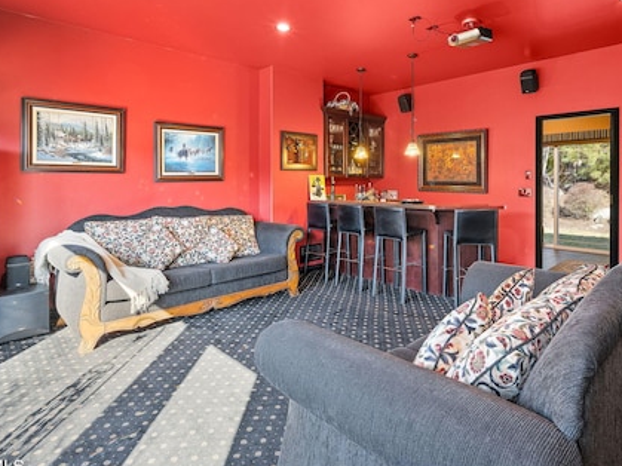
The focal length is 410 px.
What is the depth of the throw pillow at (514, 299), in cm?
168.8
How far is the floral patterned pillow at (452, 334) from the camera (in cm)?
140.0
